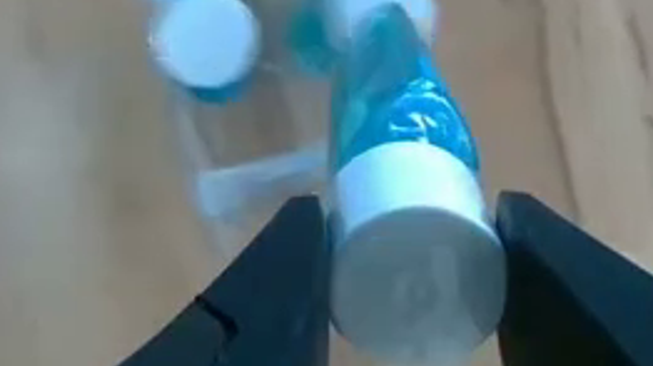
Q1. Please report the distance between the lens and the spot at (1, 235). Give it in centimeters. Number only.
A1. 27.6

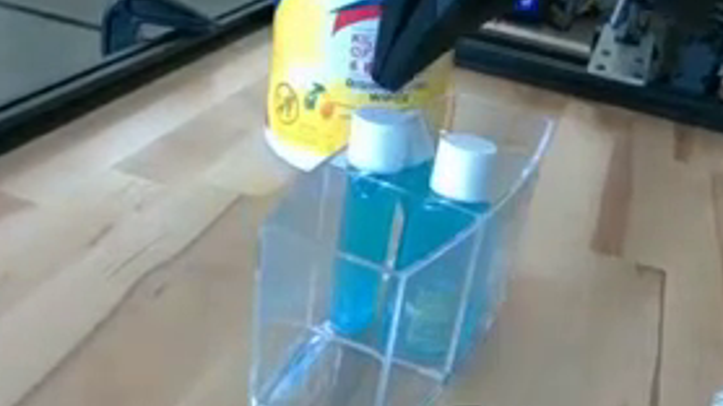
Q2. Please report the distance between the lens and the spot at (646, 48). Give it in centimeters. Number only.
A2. 73.9

